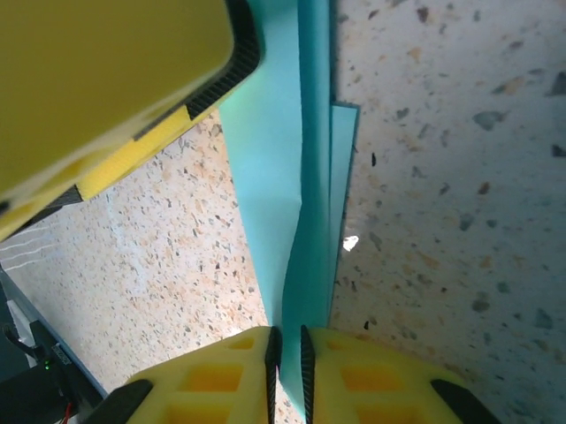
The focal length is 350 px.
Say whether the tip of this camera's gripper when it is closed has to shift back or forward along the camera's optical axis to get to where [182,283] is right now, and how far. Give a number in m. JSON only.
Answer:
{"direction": "forward", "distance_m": 0.052}

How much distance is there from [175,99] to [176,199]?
8.9cm

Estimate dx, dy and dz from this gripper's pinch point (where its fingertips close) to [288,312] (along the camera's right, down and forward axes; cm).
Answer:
(0.0, -0.6, 0.8)

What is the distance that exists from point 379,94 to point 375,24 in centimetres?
1.3

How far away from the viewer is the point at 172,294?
0.155m

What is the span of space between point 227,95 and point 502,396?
87 mm

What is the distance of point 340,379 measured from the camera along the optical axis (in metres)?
0.064

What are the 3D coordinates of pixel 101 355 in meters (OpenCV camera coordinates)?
(-0.145, 0.111, 0.272)

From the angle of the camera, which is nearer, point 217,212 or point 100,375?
point 217,212

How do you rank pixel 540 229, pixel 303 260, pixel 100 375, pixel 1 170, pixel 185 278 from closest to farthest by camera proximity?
pixel 1 170, pixel 540 229, pixel 303 260, pixel 185 278, pixel 100 375

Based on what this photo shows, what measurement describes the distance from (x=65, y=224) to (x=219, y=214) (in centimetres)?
17.6

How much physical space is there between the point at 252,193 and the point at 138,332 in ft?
0.482

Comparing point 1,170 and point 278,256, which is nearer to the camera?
point 1,170

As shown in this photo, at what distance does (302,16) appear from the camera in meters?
0.070

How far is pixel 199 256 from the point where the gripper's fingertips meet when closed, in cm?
5.3

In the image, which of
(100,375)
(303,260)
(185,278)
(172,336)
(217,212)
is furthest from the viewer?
(100,375)

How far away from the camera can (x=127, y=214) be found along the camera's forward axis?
162 mm

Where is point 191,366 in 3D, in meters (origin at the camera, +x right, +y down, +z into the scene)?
(-0.019, 0.030, 0.069)

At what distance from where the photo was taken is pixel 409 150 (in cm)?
6.7

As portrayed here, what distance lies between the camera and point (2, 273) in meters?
0.545

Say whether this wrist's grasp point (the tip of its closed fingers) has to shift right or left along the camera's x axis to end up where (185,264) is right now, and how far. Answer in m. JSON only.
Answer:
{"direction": "left", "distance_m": 0.041}

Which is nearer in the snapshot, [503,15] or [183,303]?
[503,15]

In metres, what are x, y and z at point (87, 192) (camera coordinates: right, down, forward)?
(-0.052, -0.006, 0.092)

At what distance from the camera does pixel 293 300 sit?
99mm

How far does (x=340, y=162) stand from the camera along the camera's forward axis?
3.02 inches

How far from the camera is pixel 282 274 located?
0.099 m

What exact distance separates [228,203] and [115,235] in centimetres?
10.1
